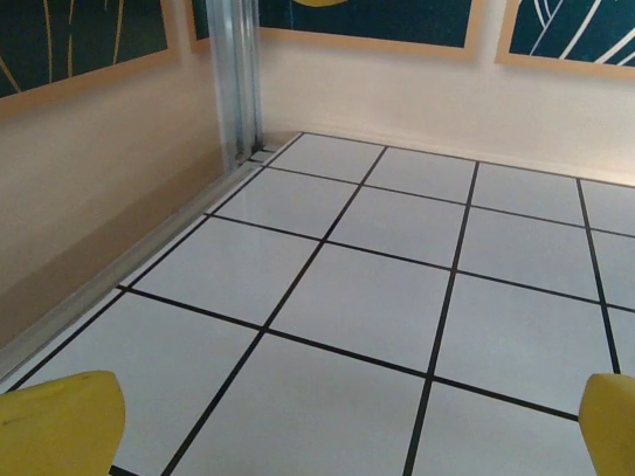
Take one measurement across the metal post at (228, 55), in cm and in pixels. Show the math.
True size ≈ 5.0 cm
Endpoints: (213, 58), (258, 52)
Apparent size = √((258 − 213)² + (58 − 52)²) = 45 px
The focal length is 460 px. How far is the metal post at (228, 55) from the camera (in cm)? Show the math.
Distance from the camera = focal length × true size ÷ apparent size = 460 × 5.0 ÷ 45 = 51.1 cm
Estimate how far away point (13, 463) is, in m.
0.066
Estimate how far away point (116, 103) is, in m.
0.373
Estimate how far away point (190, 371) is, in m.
0.248
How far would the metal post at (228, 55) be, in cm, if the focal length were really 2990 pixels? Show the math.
Distance from the camera = focal length × true size ÷ apparent size = 2990 × 5.0 ÷ 45 = 332.2 cm
